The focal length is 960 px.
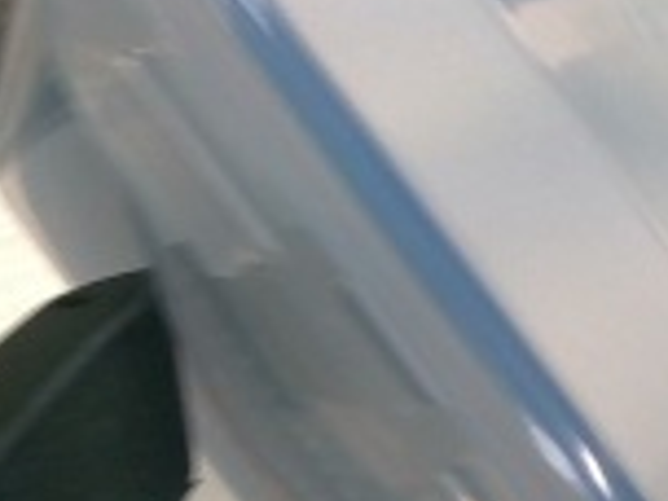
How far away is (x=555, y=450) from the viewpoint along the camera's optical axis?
84 millimetres

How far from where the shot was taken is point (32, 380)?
0.277ft

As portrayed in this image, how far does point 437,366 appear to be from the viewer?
88 mm

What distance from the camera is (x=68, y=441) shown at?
0.084 meters

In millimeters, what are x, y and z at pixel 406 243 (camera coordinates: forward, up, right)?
(86, 0, 7)

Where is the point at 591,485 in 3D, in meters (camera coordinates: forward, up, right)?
(0.083, -0.021, 0.023)

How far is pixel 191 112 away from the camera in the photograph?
3.73 inches

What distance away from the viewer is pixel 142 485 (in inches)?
3.79

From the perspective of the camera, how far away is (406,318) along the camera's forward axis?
0.088 meters

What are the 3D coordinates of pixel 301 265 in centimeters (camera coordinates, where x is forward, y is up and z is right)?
(9.4, -0.2, -0.3)

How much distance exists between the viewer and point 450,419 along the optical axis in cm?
9.0

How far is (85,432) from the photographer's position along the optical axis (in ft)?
0.284

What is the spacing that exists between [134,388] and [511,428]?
0.122 feet
